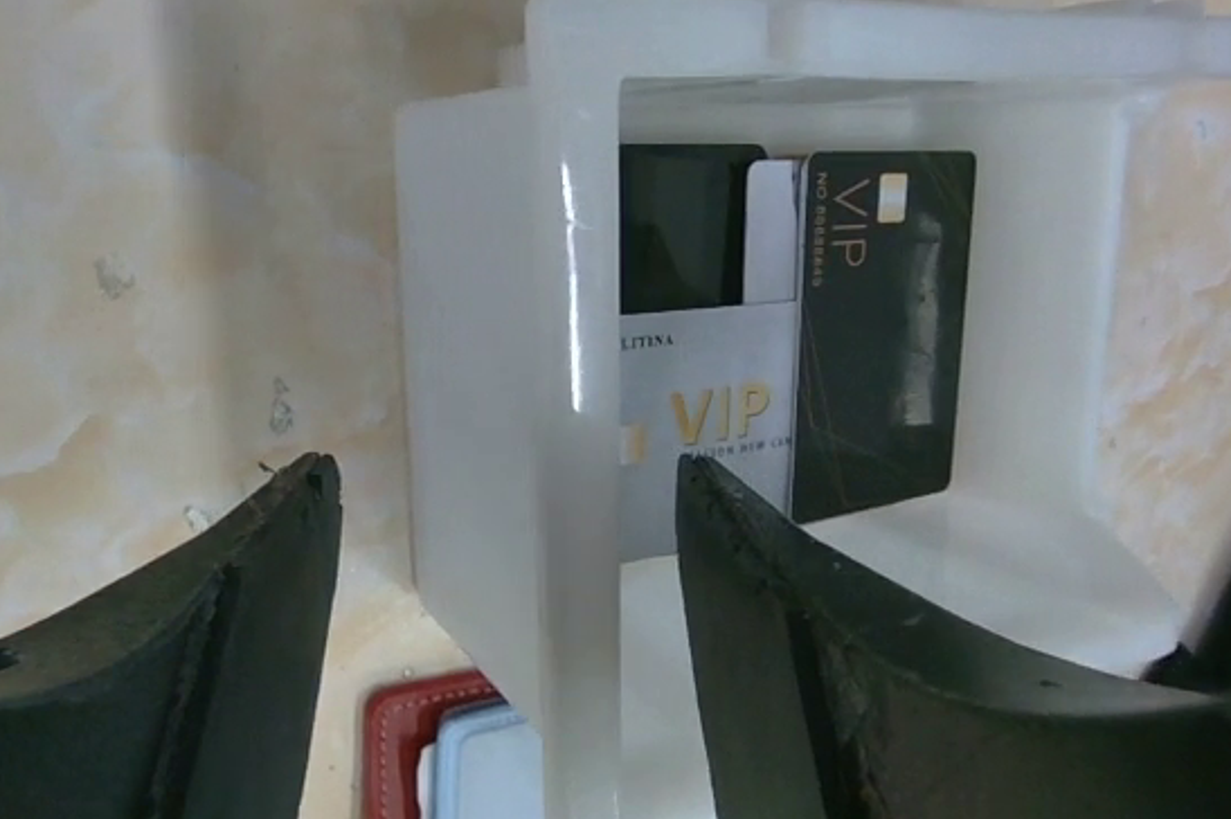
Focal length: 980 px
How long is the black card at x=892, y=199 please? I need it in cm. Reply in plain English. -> 8.4 centimetres or so.
